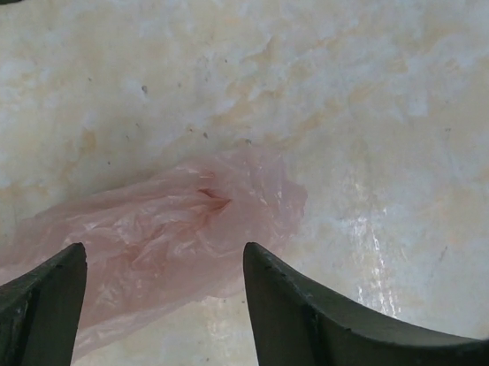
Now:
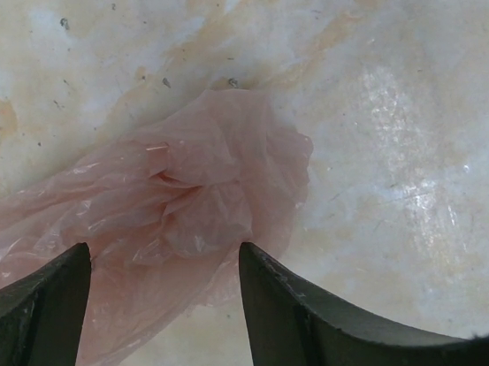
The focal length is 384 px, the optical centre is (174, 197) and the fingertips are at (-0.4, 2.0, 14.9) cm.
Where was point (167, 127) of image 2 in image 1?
[213, 163]
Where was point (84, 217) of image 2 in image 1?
[149, 212]
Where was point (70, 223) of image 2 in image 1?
[139, 215]
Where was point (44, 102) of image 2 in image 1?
[119, 136]
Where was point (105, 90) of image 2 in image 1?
[164, 134]
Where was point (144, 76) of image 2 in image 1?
[191, 129]
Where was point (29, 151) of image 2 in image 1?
[100, 167]
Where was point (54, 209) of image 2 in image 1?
[129, 205]
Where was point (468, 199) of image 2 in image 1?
[385, 232]
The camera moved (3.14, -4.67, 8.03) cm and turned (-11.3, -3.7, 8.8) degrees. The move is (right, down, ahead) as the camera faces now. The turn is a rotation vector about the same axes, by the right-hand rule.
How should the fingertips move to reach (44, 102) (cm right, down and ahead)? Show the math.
In image 1: (119, 136)
Lens distortion: small
Without the rotation = (119, 136) rotated by (11.3, 3.7, -8.8) degrees = (127, 64)
Shift in x = 127 - 44 = 83 px
Pixels from centre = 127 - 174 = -47 px
Depth = (focal length * move right - pixels from centre * move ahead) / shift = (384 * 3.14 - (-47) * 8.03) / 83 = (1205.76 - (-377.41)) / 83 = 1583.17 / 83 = 19.1 cm
Right of the camera = (x - centre x) * depth / focal length = (44 - 174) * 19.1 / 384 = -6.5 cm
Down from the camera = (y - centre y) * depth / focal length = (102 - 197) * 19.1 / 384 = -4.7 cm
Offset = (right, down, depth) - fingertips = (-6.5, -4.7, 19.1) - (-0.4, 2.0, 14.9) = (-6.1, -6.7, 4.2) cm
If I closed now, would that point be between the fingertips? no
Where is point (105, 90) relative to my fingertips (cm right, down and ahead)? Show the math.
In image 1: (164, 134)
Lens distortion: small
Without the rotation = (164, 134) rotated by (11.3, 3.7, -8.8) degrees = (173, 53)
Shift in x = 173 - 105 = 68 px
Pixels from centre = 173 - 174 = -1 px
Depth = (focal length * move right - pixels from centre * move ahead) / shift = (384 * 3.14 - (-1) * 8.03) / 68 = (1205.76 - (-8.03)) / 68 = 1213.79 / 68 = 17.8 cm
Right of the camera = (x - centre x) * depth / focal length = (105 - 174) * 17.8 / 384 = -3.2 cm
Down from the camera = (y - centre y) * depth / focal length = (90 - 197) * 17.8 / 384 = -5.0 cm
Offset = (right, down, depth) - fingertips = (-3.2, -5.0, 17.8) - (-0.4, 2.0, 14.9) = (-2.8, -7.0, 2.9) cm
If I closed now, would that point be between the fingertips? no
